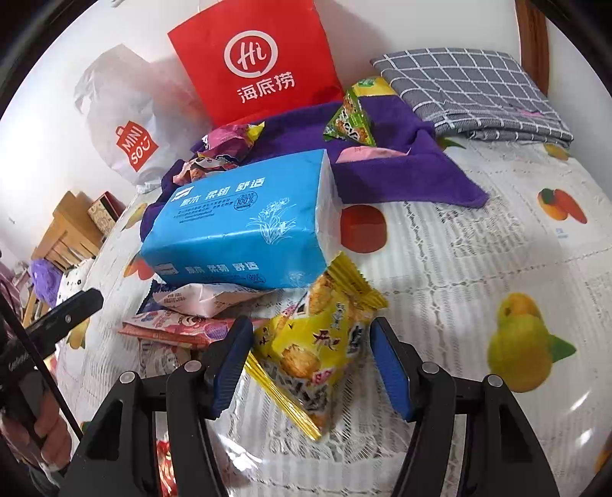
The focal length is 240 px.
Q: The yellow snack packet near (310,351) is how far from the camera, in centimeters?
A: 9.5 centimeters.
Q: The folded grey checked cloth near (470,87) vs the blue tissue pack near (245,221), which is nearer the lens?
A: That's the blue tissue pack.
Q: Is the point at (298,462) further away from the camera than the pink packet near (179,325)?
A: no
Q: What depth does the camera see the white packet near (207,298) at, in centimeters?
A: 13.4 centimeters from the camera.
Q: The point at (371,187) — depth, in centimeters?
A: It's about 18.6 centimeters away.
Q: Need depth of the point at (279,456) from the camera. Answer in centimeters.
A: 9.5 centimeters.
